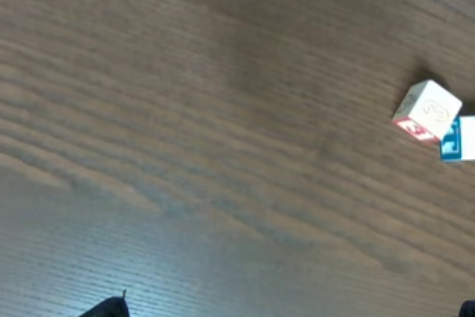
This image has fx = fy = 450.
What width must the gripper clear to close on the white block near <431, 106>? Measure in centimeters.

3.7 centimeters

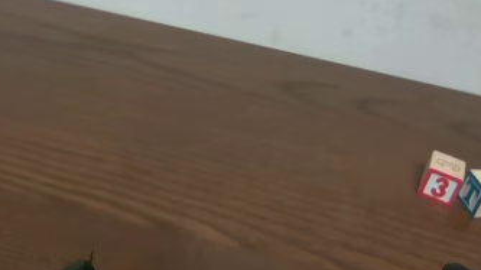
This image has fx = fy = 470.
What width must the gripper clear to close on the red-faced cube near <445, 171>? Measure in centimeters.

3.0 centimeters

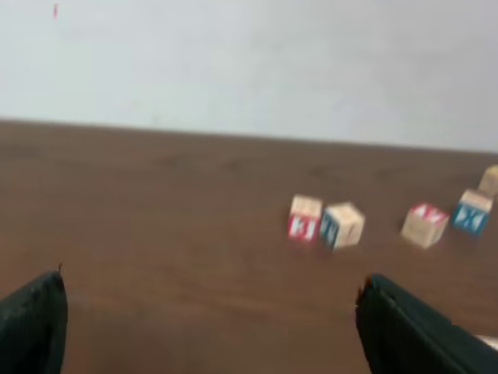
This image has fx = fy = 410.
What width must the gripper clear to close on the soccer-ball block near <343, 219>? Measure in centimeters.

4.4 centimeters

